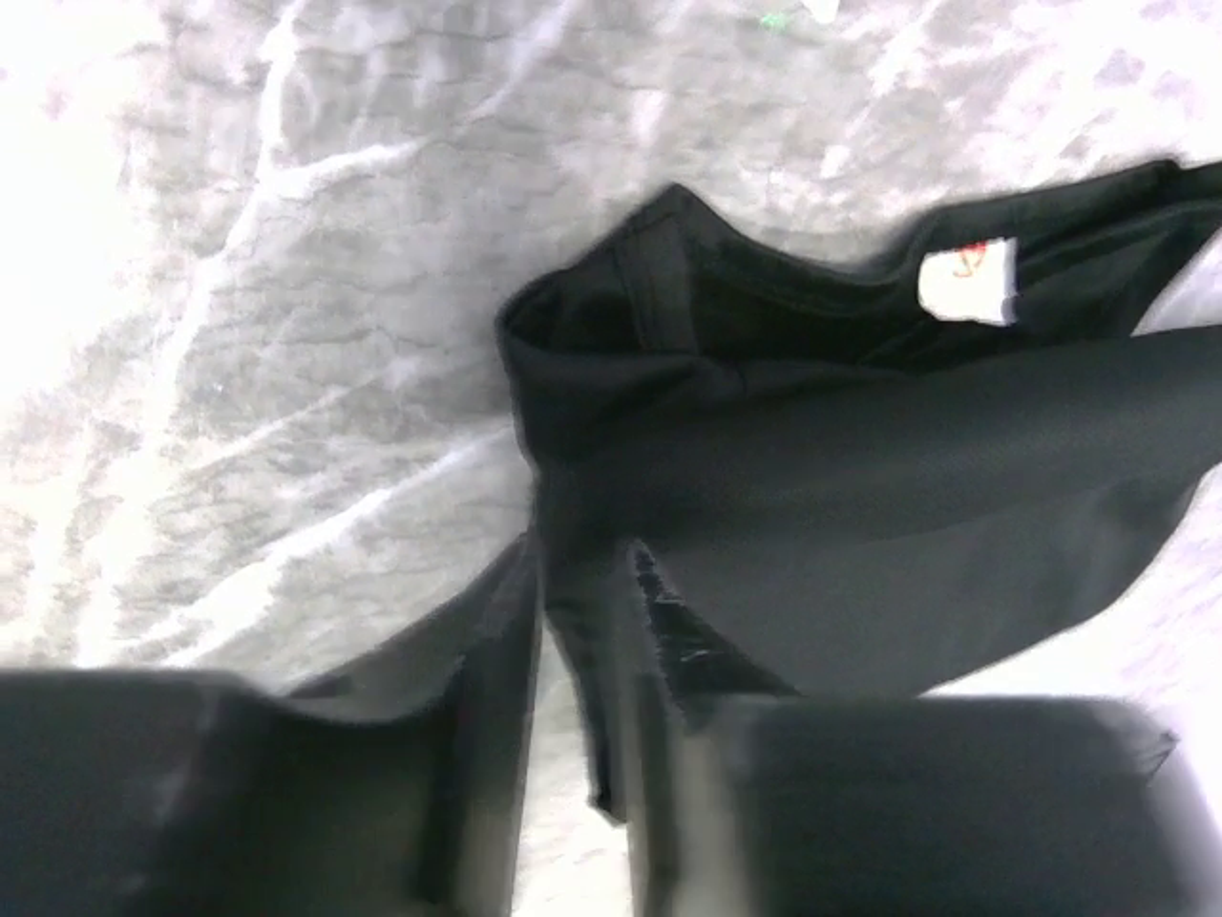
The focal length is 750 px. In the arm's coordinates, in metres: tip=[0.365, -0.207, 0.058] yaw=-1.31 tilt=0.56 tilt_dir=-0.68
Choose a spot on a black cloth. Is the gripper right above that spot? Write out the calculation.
Black cloth: pixel (888, 495)
Spot straight below the gripper: (500, 445)
Error right in the image ≈ 0.106 m
Error up in the image ≈ -0.029 m
Image right, in the arm's axes = (cos(yaw), sin(yaw)) = (cos(-1.31), sin(-1.31)) = (0.258, -0.966)
Image up, in the arm's axes = (-sin(yaw), cos(yaw)) = (0.966, 0.258)
Move = error right × image right + error up × image up = 0.106 × (0.258, -0.966) + (-0.029) × (0.966, 0.258) = (-0.001, -0.110) m
New position = tip + move = (0.365, -0.207) + (-0.001, -0.110) = (0.364, -0.317) m
Length of the move = √((-0.001)² + (-0.110)²) = 0.110 m
Lined up (within 0.02 m)? 0.110 ≥ 0.02, so no
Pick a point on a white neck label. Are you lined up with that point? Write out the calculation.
White neck label: pixel (965, 285)
Spot straight below the gripper: (500, 445)
Error right in the image ≈ 0.145 m
Error up in the image ≈ 0.021 m
Image right, in the arm's axes = (cos(yaw), sin(yaw)) = (cos(-1.31), sin(-1.31)) = (0.258, -0.966)
Image up, in the arm's axes = (-sin(yaw), cos(yaw)) = (0.966, 0.258)
Move = error right × image right + error up × image up = 0.145 × (0.258, -0.966) + 0.021 × (0.966, 0.258) = (0.058, -0.135) m
New position = tip + move = (0.365, -0.207) + (0.058, -0.135) = (0.423, -0.342) m
Length of the move = √(0.058² + (-0.135)²) = 0.147 m
Lined up (within 0.02 m)? 0.147 ≥ 0.02, so no
